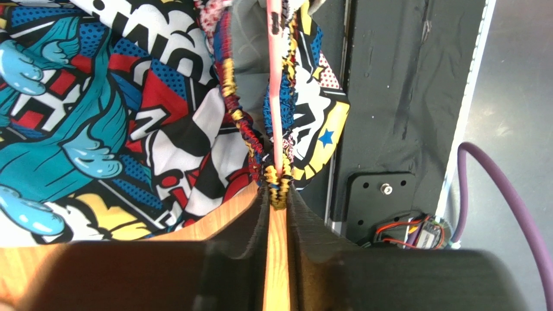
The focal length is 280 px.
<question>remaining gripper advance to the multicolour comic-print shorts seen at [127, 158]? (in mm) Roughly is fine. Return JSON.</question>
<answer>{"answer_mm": 56}</answer>
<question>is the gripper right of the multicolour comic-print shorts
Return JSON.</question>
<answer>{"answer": true}</answer>
